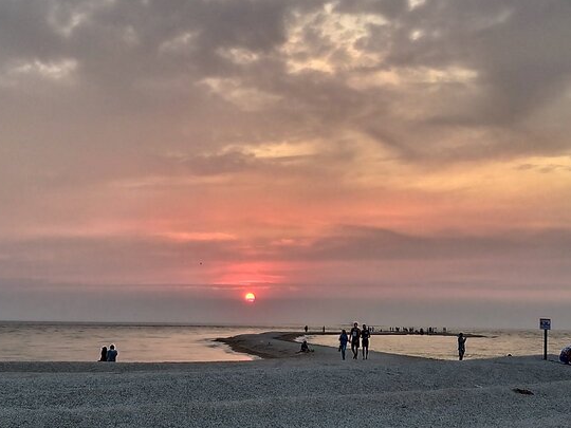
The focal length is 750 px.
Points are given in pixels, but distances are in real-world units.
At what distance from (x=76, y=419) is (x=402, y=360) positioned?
84.3ft

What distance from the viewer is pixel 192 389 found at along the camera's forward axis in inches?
1312

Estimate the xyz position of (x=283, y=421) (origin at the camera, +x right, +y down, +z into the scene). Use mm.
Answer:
(-64, 7436, 27536)

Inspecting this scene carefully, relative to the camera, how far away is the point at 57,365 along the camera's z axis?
5004cm

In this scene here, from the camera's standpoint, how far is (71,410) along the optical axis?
27.6m

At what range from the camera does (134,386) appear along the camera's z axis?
33470 millimetres

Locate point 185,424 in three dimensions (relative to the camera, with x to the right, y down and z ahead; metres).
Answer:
(-3.46, 7.26, 26.46)

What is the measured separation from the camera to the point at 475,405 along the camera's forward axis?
31.7m

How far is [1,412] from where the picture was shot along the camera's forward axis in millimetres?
26807

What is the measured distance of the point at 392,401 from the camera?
31.3 meters

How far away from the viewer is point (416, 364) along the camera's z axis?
4414 cm

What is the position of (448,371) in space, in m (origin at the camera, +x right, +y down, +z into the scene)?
(8.96, 8.63, 41.93)

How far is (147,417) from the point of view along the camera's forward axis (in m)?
27.0
